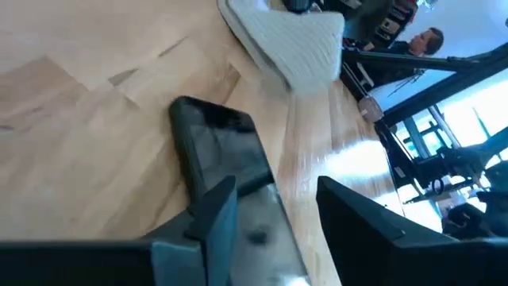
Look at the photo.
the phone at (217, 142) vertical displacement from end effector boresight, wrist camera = 3 mm up
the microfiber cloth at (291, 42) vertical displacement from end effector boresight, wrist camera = 66 mm up
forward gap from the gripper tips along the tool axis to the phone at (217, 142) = 53 mm
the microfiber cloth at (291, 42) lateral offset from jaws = 28 mm right
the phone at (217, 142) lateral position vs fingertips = 34 mm left
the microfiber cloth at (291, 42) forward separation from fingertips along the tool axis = 202 mm
